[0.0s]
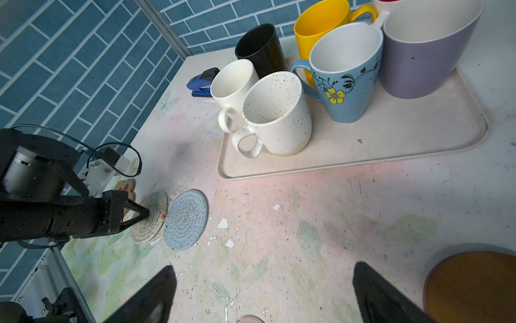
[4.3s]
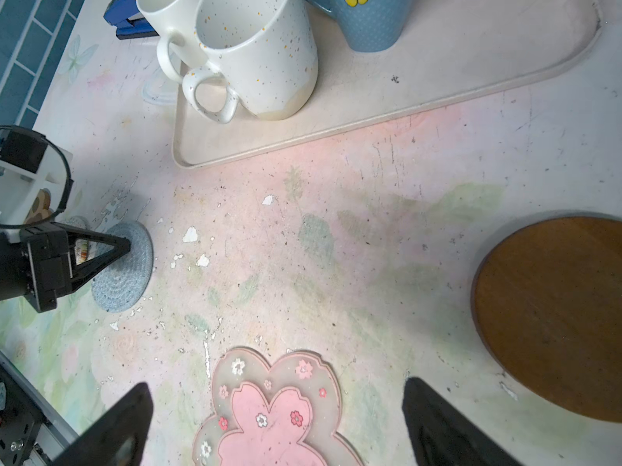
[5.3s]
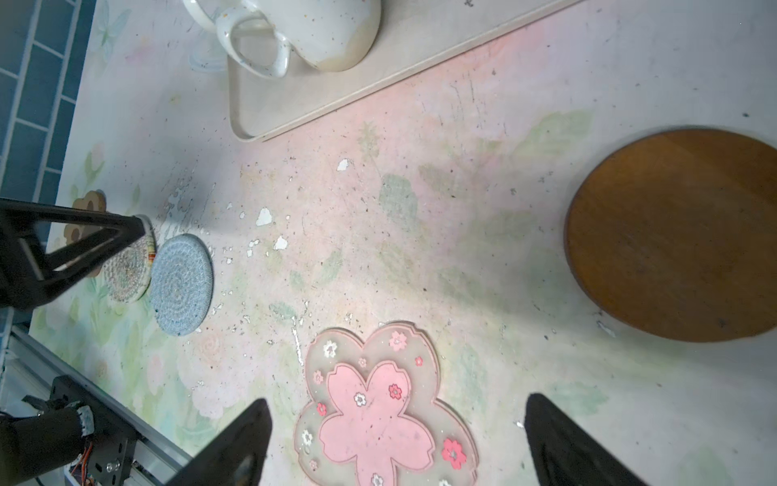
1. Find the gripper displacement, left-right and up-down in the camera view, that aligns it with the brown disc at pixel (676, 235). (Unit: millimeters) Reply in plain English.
In the plane at right angles to the fingers, the tool must move to align with the brown disc at pixel (676, 235) by 158 mm to the right and 28 mm up.
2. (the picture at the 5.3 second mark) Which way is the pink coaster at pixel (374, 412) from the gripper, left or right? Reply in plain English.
Compared with the jaws, the pink coaster at pixel (374, 412) is off to the left.
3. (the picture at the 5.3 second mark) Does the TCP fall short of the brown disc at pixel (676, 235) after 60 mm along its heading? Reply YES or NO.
YES
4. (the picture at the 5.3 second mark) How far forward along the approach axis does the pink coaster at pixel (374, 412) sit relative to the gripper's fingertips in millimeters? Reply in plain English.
Ignoring sideways offset, the pink coaster at pixel (374, 412) is ahead of the fingertips along the gripper's axis by 79 mm.
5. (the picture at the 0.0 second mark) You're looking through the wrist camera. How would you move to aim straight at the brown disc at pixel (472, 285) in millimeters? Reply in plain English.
The horizontal and vertical correction to target the brown disc at pixel (472, 285) is 191 mm to the right and 74 mm down.
